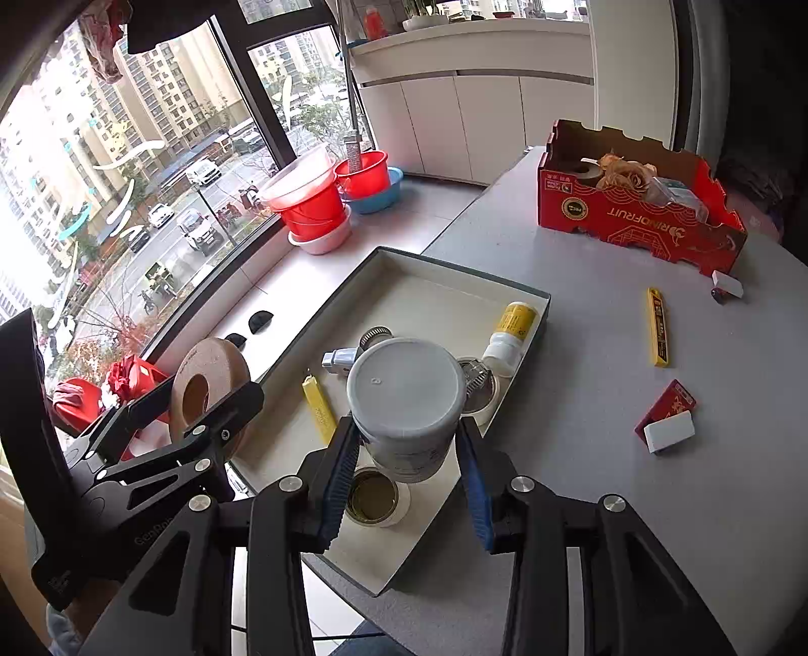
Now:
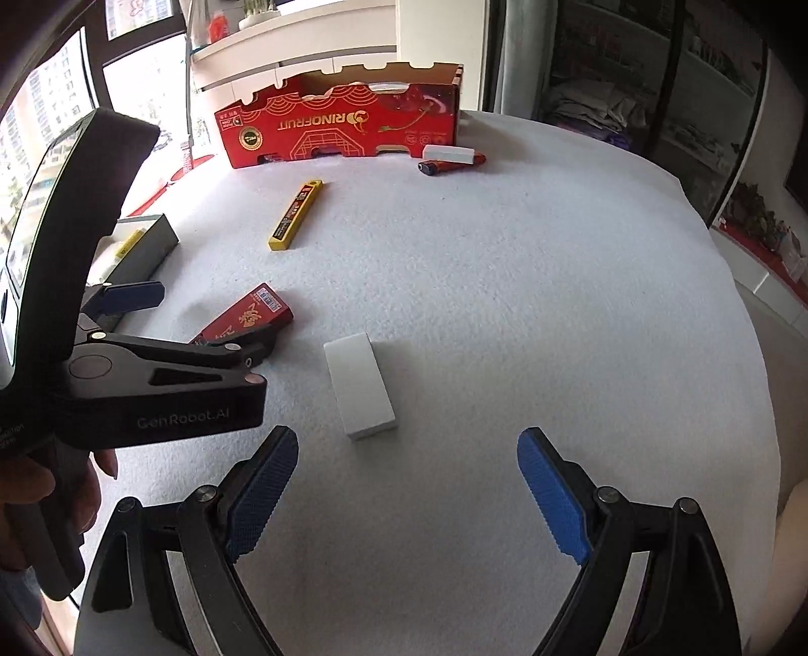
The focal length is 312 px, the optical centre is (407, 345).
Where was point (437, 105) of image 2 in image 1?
[731, 244]
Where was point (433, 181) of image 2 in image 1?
[723, 309]
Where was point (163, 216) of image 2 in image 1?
[545, 293]
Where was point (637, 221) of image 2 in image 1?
out of view
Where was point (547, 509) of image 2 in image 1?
on the gripper
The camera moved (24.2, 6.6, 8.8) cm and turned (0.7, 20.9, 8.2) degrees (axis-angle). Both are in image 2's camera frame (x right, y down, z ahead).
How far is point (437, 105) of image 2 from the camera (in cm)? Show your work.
Same point in image 1: (731, 244)
Lens distortion: too large to triangulate
Depth by eye ~ 23.4 cm
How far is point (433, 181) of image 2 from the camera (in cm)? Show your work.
Same point in image 1: (723, 309)
Lens distortion: too large to triangulate
Depth by eye ~ 25.9 cm
